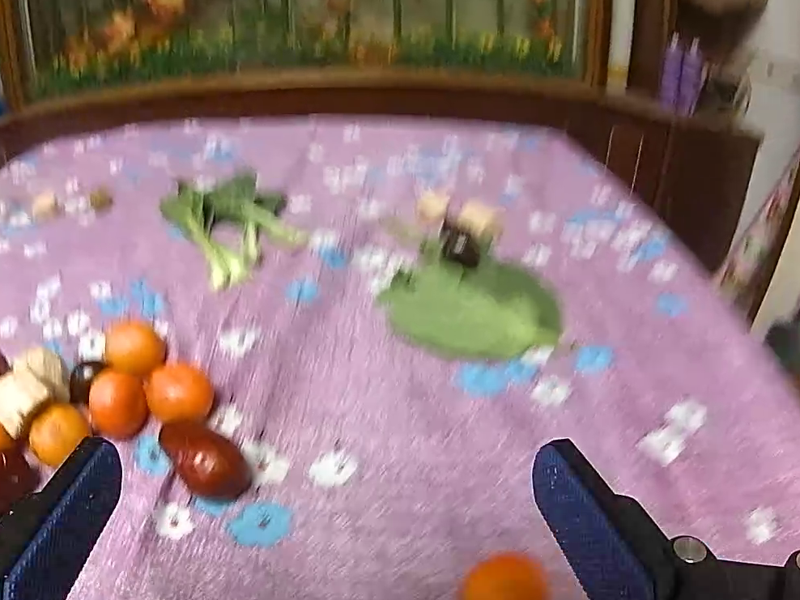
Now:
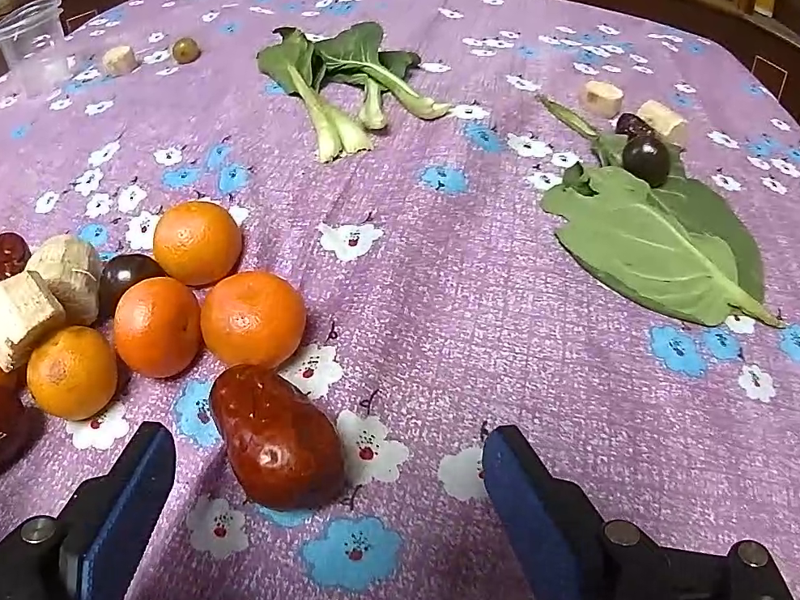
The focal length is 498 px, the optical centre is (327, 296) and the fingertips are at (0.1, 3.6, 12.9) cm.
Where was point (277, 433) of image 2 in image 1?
[203, 446]
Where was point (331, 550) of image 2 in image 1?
[247, 524]
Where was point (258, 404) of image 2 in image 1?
[189, 433]
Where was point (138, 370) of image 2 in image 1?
[106, 432]
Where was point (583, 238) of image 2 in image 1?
[406, 318]
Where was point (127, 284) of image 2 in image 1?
[91, 378]
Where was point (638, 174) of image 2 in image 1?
[454, 266]
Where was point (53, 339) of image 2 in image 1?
[48, 413]
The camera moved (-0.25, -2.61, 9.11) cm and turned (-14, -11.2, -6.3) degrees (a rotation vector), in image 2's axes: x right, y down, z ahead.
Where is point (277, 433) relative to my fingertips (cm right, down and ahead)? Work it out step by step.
In image 1: (203, 446)
Lens distortion: small
Corrected for the turn = (203, 446) rotated by (14, 11.2, 6.3) degrees = (298, 309)
Shift in y = 309 − 433 = -124 px
Pixels from centre = 309 − 296 = 13 px
Depth = (focal length × move down − pixels from centre × move ahead) / shift = (498 × (-2.61) − 13 × 9.11) / (-124) = (-1299.78 − 118.43) / (-124) = -1418.21 / (-124) = 11.4 cm
Right of the camera = (x − centre x) × depth / focal length = (277 − 327) × 11.4 / 498 = -1.1 cm
Down from the camera = (y − centre y) × depth / focal length = (433 − 296) × 11.4 / 498 = 3.1 cm
Offset = (right, down, depth) − fingertips = (-1.1, 3.1, 11.4) − (0.1, 3.6, 12.9) = (-1.2, -0.5, -1.5) cm
If I closed now, would that point be between the fingertips? yes
